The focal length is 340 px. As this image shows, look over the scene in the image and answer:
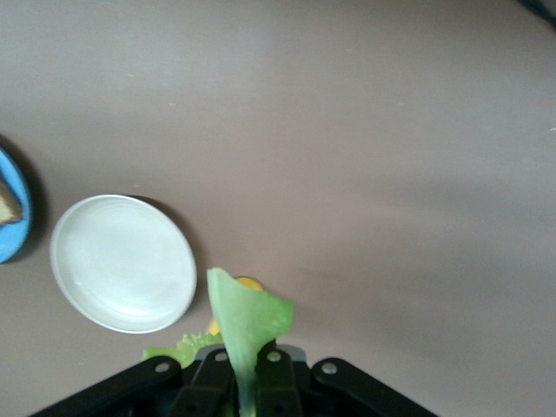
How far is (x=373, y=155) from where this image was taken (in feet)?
1.283

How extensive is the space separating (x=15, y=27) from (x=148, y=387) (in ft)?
1.604

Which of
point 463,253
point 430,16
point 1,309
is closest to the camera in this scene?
point 430,16

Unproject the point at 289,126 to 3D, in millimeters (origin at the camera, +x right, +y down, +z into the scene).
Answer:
(11, -98, 393)

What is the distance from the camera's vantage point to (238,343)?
4.87 inches

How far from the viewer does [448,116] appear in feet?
1.219

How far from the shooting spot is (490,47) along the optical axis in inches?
13.75

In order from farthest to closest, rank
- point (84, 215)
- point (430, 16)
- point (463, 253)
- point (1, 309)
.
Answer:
point (1, 309), point (84, 215), point (463, 253), point (430, 16)

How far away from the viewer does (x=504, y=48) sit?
0.348 m

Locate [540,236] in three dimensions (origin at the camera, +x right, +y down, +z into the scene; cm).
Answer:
(30.9, 3.2, 39.5)

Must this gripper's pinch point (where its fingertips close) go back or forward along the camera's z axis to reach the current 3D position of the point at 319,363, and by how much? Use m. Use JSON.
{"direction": "back", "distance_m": 0.050}

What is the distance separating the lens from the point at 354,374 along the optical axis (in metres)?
0.106

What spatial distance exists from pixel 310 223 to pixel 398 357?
226mm

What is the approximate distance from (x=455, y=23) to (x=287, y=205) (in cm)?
26.7

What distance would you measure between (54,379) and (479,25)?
0.764m

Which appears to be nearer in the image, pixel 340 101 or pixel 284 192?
pixel 340 101

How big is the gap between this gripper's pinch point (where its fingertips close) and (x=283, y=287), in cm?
29.0

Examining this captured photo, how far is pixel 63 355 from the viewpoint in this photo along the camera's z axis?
52.6 centimetres

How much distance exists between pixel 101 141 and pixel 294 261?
0.291 m

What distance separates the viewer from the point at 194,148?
413 millimetres

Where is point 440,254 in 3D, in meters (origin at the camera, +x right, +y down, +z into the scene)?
(0.198, 0.056, 0.413)

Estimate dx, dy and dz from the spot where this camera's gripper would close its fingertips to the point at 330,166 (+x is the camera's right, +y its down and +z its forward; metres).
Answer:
(0.071, -0.111, 0.236)

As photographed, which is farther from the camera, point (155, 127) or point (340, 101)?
point (155, 127)

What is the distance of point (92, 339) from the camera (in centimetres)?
51.0

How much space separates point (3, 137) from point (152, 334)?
0.336m

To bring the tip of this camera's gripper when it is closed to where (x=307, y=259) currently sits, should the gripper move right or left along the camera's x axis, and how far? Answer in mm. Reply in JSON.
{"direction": "right", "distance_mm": 45}

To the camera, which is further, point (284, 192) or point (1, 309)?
point (1, 309)
